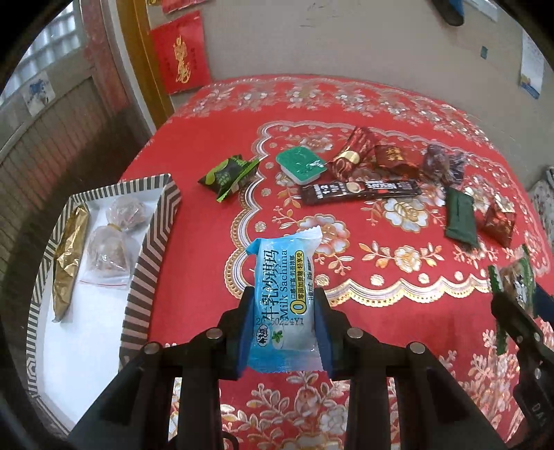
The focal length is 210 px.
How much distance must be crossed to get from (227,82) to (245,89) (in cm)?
11.1

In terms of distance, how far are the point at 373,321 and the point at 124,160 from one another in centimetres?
68.7

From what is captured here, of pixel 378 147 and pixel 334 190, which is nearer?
pixel 334 190

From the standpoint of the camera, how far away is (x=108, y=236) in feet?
0.518

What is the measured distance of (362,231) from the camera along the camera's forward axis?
0.640ft

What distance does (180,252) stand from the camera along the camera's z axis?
7.54 inches

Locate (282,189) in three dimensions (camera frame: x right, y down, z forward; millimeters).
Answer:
(0, -53, 225)

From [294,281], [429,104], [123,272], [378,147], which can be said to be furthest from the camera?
[429,104]

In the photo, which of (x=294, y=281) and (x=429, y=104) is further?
(x=429, y=104)

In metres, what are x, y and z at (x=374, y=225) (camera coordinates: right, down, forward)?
(0.092, -0.012, 0.198)

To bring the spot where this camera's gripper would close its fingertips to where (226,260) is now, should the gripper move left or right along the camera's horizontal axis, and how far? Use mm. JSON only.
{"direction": "left", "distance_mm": 50}

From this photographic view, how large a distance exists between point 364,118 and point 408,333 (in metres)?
0.342

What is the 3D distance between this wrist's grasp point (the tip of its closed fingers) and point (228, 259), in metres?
0.074

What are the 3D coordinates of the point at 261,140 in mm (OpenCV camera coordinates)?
(-30, -139, 278)

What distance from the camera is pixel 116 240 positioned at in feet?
0.524

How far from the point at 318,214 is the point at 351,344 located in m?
0.150

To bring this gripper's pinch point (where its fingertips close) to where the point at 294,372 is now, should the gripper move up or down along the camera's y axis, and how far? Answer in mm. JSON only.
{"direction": "down", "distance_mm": 65}

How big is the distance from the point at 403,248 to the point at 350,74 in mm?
542

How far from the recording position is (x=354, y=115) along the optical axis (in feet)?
1.044

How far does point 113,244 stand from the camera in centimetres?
15.6

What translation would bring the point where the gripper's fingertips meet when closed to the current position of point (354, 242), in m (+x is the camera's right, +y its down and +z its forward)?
(0.067, -0.031, 0.059)

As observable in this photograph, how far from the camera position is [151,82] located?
0.421 meters

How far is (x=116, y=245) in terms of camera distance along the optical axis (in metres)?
0.157

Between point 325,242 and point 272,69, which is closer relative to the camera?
point 325,242

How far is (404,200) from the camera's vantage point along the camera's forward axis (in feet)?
0.706

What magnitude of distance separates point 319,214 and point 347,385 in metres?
0.157

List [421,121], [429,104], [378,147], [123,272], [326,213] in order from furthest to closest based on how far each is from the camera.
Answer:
[429,104] > [421,121] > [378,147] > [326,213] > [123,272]
